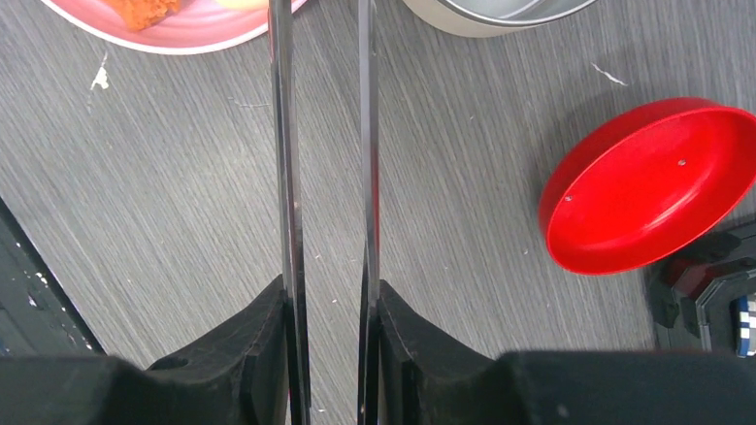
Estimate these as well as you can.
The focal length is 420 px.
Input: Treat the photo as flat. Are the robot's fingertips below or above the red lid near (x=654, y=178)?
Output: Below.
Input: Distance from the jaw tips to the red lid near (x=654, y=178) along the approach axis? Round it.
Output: ~4 inches.
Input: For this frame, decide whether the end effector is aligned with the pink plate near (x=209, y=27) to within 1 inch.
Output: No.
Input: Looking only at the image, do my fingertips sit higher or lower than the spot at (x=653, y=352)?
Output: Higher.
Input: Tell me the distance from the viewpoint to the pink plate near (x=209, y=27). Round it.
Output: ~9 inches.
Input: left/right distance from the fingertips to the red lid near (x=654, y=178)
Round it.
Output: 8 inches right.
